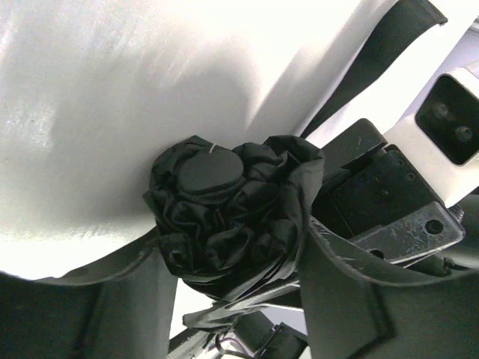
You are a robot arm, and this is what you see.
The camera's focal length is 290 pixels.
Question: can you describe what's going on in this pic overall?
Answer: a bundle of gathered black fabric with a round cap at its end sits between two dark, blurry gripper fingers. behind it is a plain pale surface, and on the right there's some black and white mechanical hardware with a few screws or holes.

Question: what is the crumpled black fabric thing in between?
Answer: the two gripper fingers

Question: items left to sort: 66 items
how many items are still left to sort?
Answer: there are 66 items left to sort.

Question: How far left/right must the TCP travel to sit in line with the umbrella located at <224, 224> in mm? Tell me briefly.
Answer: Approximately 4 mm to the left.

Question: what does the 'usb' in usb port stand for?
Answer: universal serial bus

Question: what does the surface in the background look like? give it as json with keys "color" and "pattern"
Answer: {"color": "white", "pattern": "plain"}

